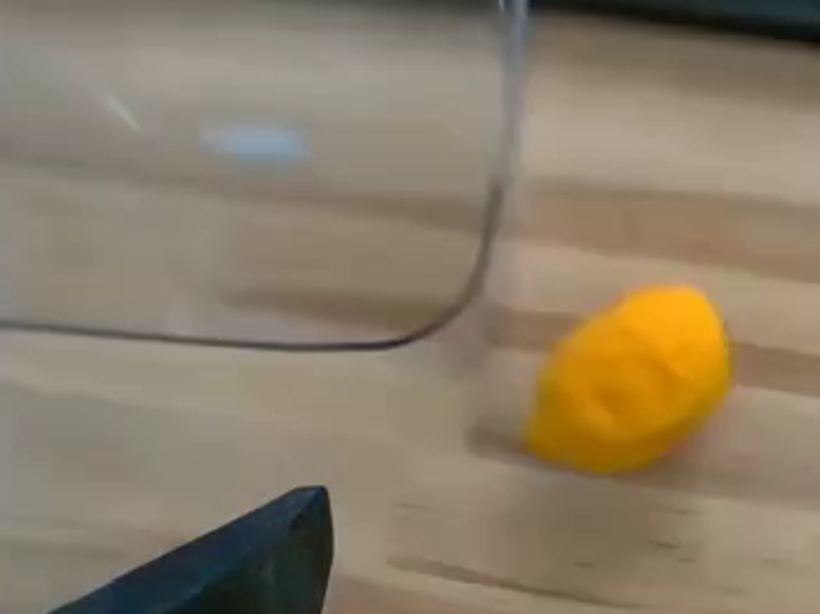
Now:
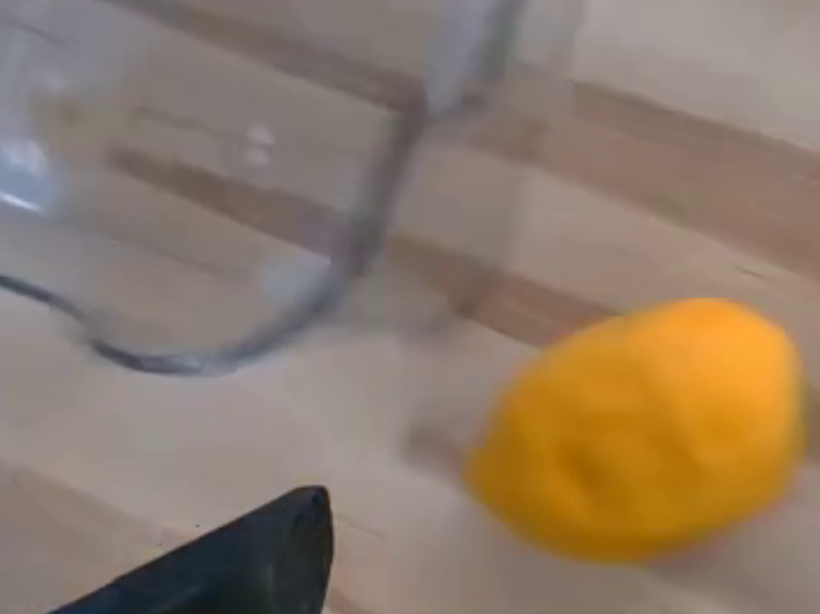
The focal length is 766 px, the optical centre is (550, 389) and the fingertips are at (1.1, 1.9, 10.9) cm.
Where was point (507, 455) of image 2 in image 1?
[555, 406]
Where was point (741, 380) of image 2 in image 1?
[691, 321]
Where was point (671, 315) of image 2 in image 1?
[636, 299]
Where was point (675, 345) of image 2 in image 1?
[645, 311]
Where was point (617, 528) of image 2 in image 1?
[633, 434]
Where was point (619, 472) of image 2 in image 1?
[631, 390]
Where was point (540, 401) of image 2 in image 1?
[571, 365]
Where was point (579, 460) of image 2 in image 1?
[604, 391]
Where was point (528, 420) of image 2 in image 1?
[565, 379]
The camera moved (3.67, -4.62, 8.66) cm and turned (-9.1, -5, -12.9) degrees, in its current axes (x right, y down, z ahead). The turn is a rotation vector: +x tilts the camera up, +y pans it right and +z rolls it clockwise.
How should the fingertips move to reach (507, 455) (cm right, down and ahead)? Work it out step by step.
In image 1: (555, 406)
Lens distortion: small
Without the rotation = (555, 406) rotated by (9.1, 5, 12.9) degrees = (632, 293)
Disparity in y = 293 - 455 = -162 px
Pixels from centre = 293 - 389 = -96 px
Depth = (focal length * move down - pixels from centre * move ahead) / disparity = (766 * (-4.62) - (-96) * 8.66) / (-162) = (-3538.92 - (-831.36)) / (-162) = -2707.56 / (-162) = 16.7 cm
Right of the camera = (x - centre x) * depth / focal length = (507 - 550) * 16.7 / 766 = -0.9 cm
Down from the camera = (y - centre y) * depth / focal length = (455 - 389) * 16.7 / 766 = 1.4 cm
From the fingertips = (right, down, depth) - fingertips = (-0.9, 1.4, 16.7) - (1.1, 1.9, 10.9) = (-2.0, -0.5, 5.8) cm
Between the fingers? no
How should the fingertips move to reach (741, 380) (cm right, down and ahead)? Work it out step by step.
In image 1: (691, 321)
Lens distortion: small
Without the rotation = (691, 321) rotated by (9.1, 5, 12.9) degrees = (792, 237)
Disparity in y = 237 - 380 = -143 px
Pixels from centre = 237 - 389 = -152 px
Depth = (focal length * move down - pixels from centre * move ahead) / disparity = (766 * (-4.62) - (-152) * 8.66) / (-143) = (-3538.92 - (-1316.32)) / (-143) = -2222.6 / (-143) = 15.5 cm
Right of the camera = (x - centre x) * depth / focal length = (741 - 550) * 15.5 / 766 = 3.9 cm
Down from the camera = (y - centre y) * depth / focal length = (380 - 389) * 15.5 / 766 = -0.2 cm
From the fingertips = (right, down, depth) - fingertips = (3.9, -0.2, 15.5) - (1.1, 1.9, 10.9) = (2.8, -2.1, 4.6) cm
Between the fingers? no
